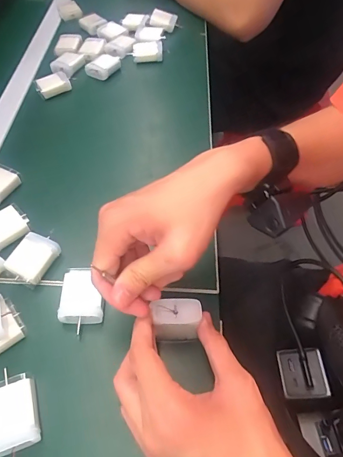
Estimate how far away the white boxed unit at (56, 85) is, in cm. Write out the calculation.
Edge pixels: (37, 91), (69, 78)
Actual size ≈ 5.4 cm
Apparent size = √((69 - 37)² + (91 - 78)²) = 35 px
Focal length ≈ 350 px
Distance from the camera = focal length × actual size / apparent size = 350 × 5.4 / 35 = 54.0 cm
